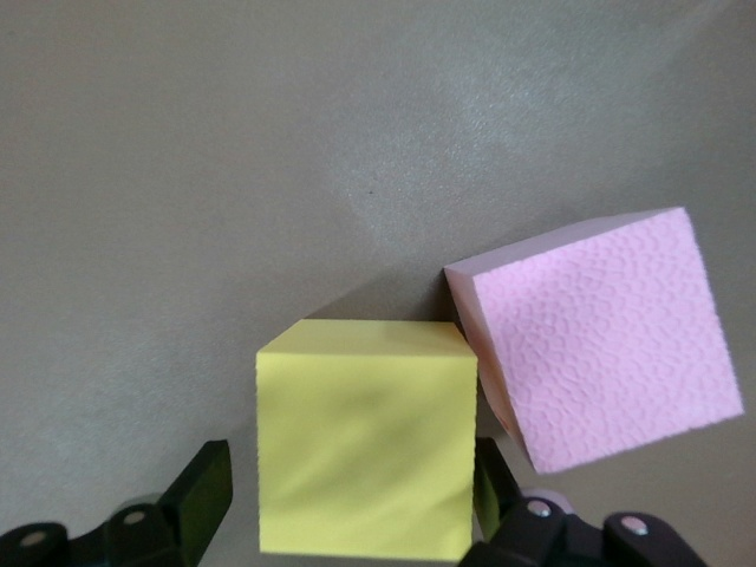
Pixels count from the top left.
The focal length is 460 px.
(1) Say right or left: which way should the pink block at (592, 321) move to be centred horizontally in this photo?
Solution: Left.
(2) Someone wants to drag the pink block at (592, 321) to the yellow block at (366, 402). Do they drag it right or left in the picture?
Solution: Left.
